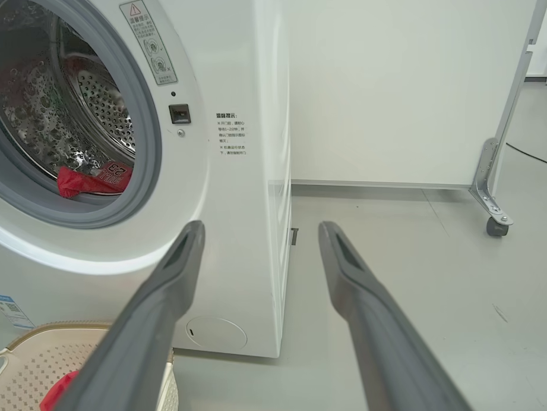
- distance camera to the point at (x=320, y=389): 49.0 cm
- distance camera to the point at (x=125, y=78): 27.5 cm
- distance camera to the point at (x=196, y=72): 25.8 cm
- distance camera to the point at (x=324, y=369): 51.8 cm
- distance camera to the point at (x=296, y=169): 93.9 cm
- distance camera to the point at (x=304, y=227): 86.8 cm
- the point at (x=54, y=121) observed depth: 57.8 cm
